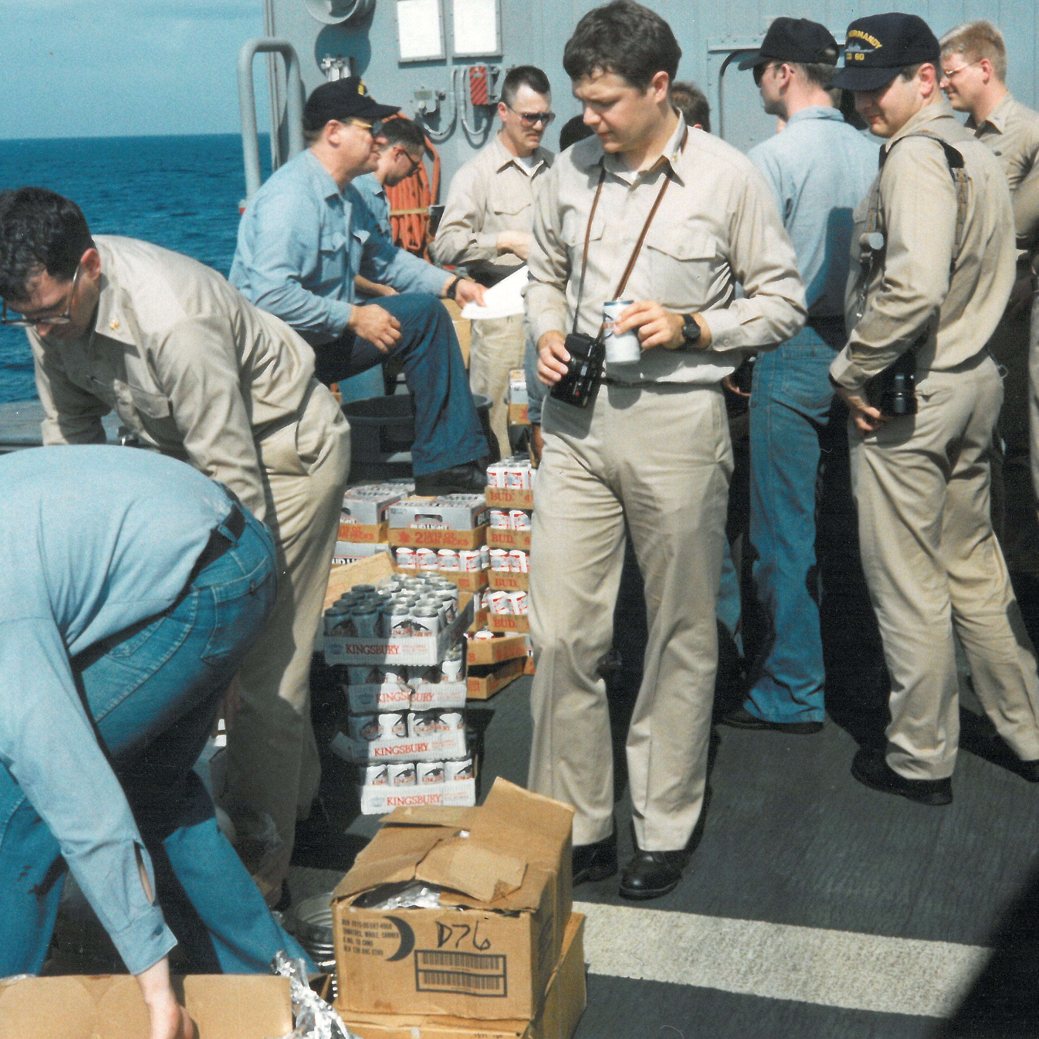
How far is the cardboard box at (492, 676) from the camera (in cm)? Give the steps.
Edge pixels: (466, 681), (525, 671)
Physical size ≈ 23.6 cm
Size in pixels = sqrt((525 - 466)^2 + (681 - 671)^2) = 60 px
Focal length ≈ 1360 px
Depth = focal length * physical size / size in pixels = 1360 * 23.6 / 60 = 534.9 cm
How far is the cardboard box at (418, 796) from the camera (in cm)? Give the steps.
Edge pixels: (360, 800), (475, 792)
Physical size ≈ 37.5 cm
Size in pixels = sqrt((475 - 360)^2 + (800 - 792)^2) = 115 px
Depth = focal length * physical size / size in pixels = 1360 * 37.5 / 115 = 443.5 cm
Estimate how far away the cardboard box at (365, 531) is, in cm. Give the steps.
Edge pixels: (337, 532), (388, 532)
Physical size ≈ 21.3 cm
Size in pixels = 388 - 337 = 51 px
Depth = focal length * physical size / size in pixels = 1360 * 21.3 / 51 = 568.0 cm
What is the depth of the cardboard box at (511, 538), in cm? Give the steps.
Edge pixels: (486, 536), (531, 540)
Physical size ≈ 18.2 cm
Size in pixels = sqrt((531 - 486)^2 + (540 - 536)^2) = 45 px
Depth = focal length * physical size / size in pixels = 1360 * 18.2 / 45 = 550.0 cm
